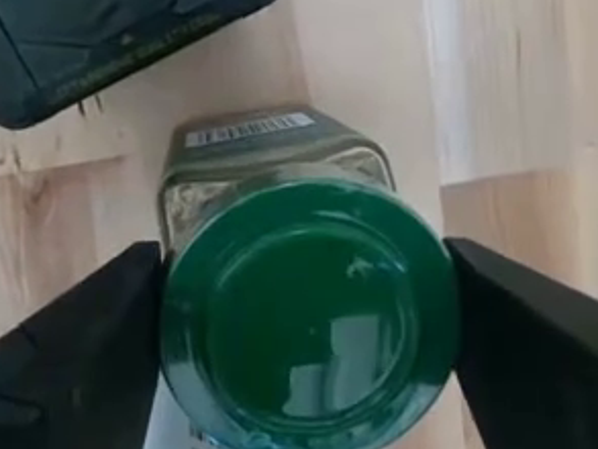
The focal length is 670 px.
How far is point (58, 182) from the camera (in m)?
0.195
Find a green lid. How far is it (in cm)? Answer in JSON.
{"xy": [309, 317], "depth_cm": 9.1}
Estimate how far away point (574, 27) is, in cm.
20.1
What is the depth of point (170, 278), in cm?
9.3
